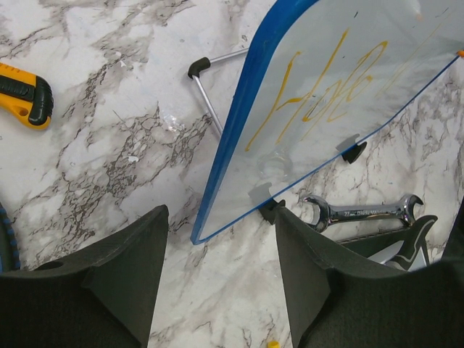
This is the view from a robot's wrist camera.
The side offset from the fingertips to the wrench works out to 11.6 cm to the right.
With respect to the fingers, the yellow utility knife is located on the left.
From the hand's current position, the board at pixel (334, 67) is to the right.
